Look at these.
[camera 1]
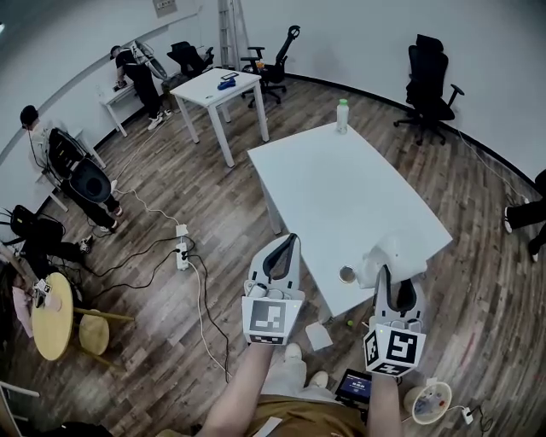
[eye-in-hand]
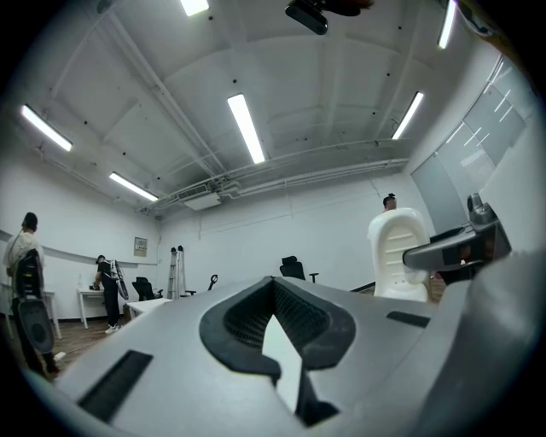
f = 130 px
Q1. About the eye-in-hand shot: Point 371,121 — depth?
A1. 2.44m

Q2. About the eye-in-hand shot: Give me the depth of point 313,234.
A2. 2.87m

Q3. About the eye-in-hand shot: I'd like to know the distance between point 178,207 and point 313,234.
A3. 4.08m

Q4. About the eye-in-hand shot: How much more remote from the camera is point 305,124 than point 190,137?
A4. 0.46m

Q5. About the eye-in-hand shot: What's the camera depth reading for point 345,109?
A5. 2.17m

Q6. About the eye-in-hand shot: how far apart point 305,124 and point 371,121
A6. 1.95m

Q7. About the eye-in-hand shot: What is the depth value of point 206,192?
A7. 2.76m

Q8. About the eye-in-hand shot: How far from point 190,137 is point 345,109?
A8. 3.35m

